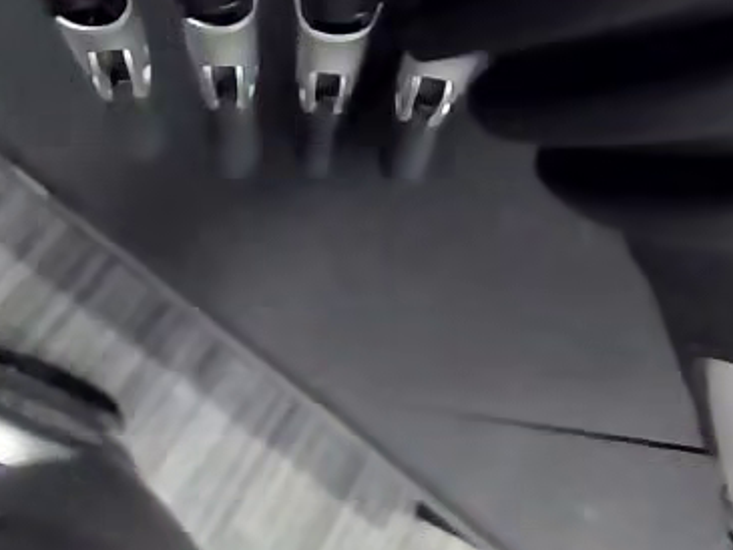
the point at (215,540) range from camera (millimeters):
649
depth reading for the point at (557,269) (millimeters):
172
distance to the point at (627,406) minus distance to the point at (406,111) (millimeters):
93
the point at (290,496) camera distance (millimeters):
717
